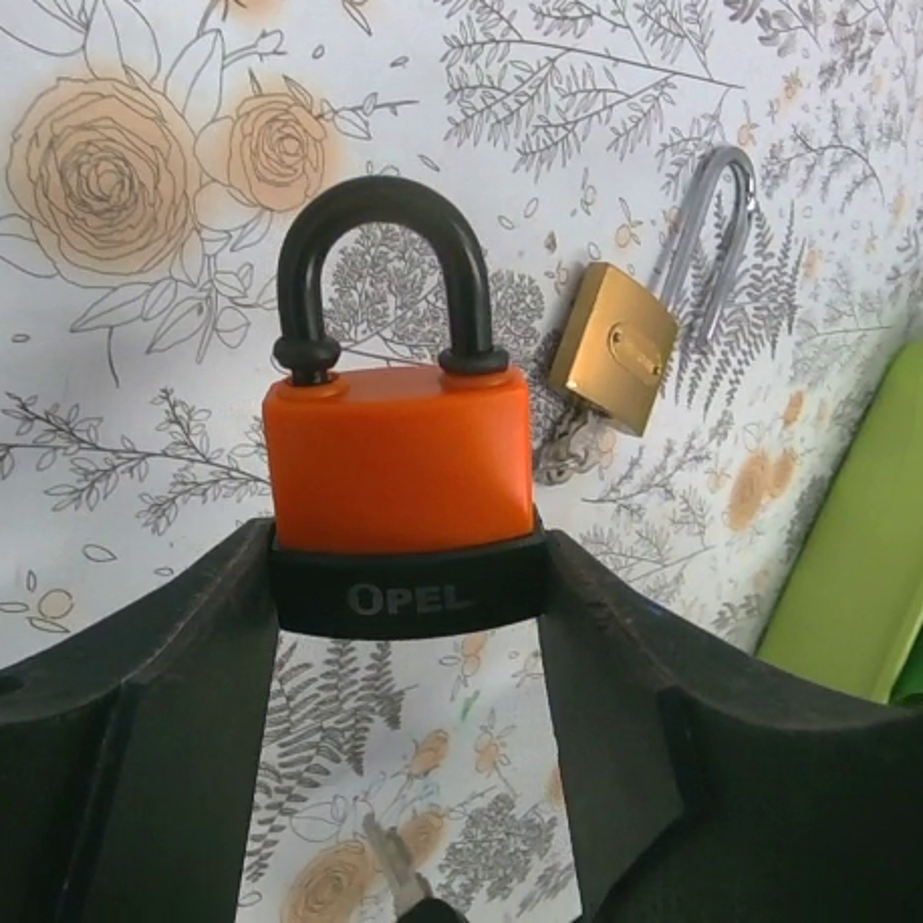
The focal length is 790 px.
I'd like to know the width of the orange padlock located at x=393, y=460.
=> 3.4cm
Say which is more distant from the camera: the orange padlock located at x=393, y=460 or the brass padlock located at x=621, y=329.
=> the brass padlock
